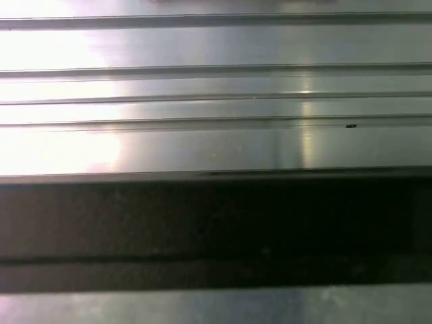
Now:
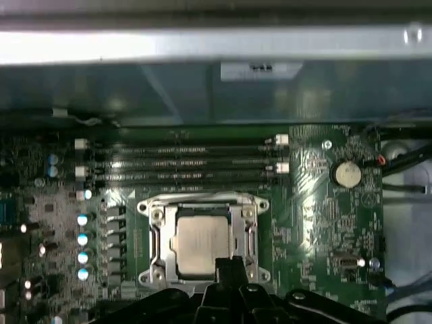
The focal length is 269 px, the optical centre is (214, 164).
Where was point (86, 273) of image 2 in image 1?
out of view
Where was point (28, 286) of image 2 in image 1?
out of view
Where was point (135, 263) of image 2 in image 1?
out of view
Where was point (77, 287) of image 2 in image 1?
out of view
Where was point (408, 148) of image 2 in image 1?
out of view
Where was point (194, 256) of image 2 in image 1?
out of view
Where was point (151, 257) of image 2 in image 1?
out of view
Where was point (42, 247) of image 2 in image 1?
out of view
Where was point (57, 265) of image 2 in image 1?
out of view
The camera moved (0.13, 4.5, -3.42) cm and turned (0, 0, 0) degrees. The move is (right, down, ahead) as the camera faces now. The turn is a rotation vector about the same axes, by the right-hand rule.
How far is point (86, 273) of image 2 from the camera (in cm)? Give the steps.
Same point in image 1: out of view, so can't triangulate
Estimated depth ≈ 20.0 cm
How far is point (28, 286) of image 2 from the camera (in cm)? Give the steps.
Same point in image 1: out of view, so can't triangulate
Estimated depth ≈ 19.6 cm
